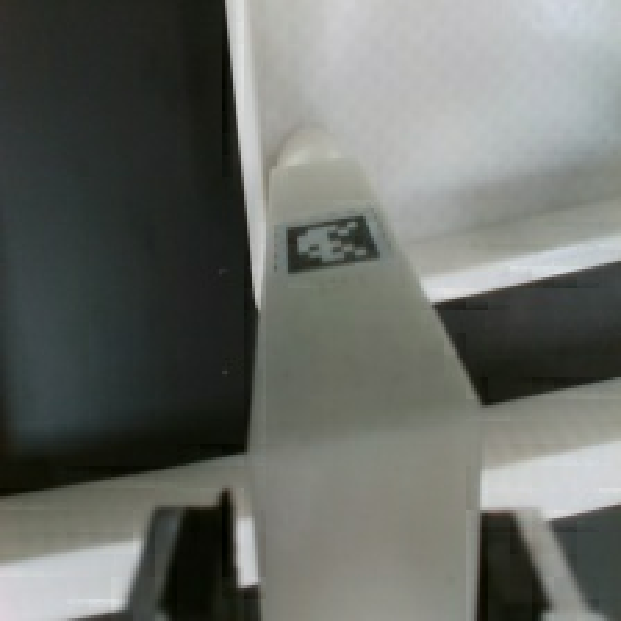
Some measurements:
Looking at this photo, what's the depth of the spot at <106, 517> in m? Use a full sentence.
The distance from the camera to the spot at <106, 517> comes out to 0.195 meters.
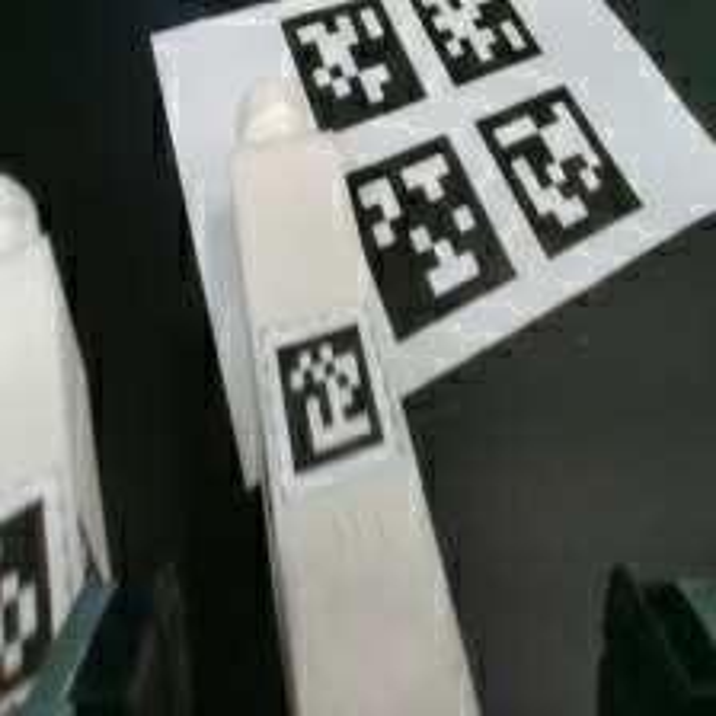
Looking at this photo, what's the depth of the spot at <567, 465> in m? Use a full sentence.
The distance from the camera to the spot at <567, 465> comes out to 0.146 meters.
